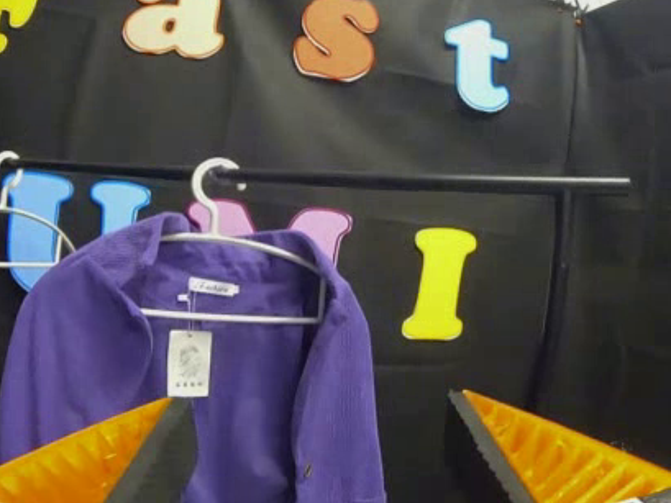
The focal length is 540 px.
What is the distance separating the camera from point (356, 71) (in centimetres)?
110.9

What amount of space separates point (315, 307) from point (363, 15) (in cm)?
86.3

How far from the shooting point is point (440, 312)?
1.184 m

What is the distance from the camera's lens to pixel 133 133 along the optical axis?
0.989 metres

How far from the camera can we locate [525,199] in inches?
49.02

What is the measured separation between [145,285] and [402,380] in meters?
0.784

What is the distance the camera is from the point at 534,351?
4.186 ft

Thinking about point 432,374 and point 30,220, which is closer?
point 30,220

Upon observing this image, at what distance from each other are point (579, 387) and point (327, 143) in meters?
0.918

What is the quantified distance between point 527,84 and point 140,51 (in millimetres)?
958

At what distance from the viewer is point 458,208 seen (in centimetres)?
118.8

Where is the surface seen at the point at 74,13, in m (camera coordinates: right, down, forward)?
(-0.575, -0.566, 0.933)

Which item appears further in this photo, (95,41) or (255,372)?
(95,41)

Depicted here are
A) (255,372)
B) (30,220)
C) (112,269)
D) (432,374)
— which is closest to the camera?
(112,269)

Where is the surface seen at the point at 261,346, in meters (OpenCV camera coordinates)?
(-0.083, 0.126, 0.591)

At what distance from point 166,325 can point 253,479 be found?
257 millimetres

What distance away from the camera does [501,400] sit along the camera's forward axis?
125.1cm

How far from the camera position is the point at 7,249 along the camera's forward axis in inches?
36.39

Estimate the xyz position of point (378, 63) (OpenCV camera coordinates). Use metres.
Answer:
(0.101, -0.484, 1.124)

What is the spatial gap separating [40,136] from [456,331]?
1.036 metres

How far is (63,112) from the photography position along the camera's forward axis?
0.942 metres

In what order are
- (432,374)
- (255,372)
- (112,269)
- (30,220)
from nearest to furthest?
(112,269)
(255,372)
(30,220)
(432,374)
